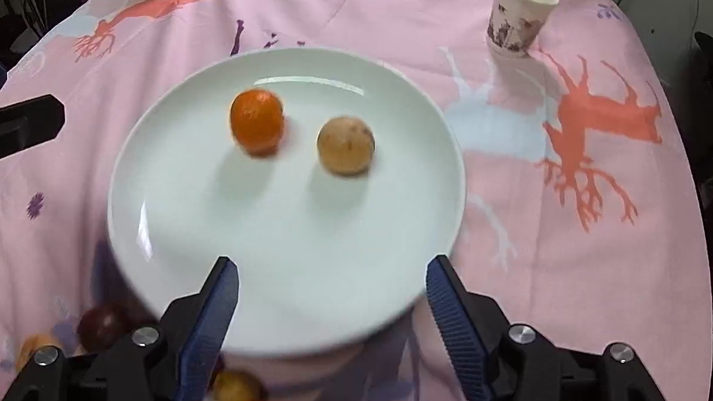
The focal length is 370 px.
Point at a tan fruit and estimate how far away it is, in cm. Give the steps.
Location: (345, 146)
Edge pixels: (346, 116), (346, 176)
Size in pixels = 176 - 116 = 60 px
Real size ≈ 4.2 cm
Distance from the camera = focal length × real size / size in pixels = 370 × 4.2 / 60 = 25.9 cm
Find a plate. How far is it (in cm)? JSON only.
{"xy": [197, 233], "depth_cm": 24.4}
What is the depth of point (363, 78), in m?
0.306
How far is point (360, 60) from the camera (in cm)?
30.8
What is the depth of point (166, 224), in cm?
24.7
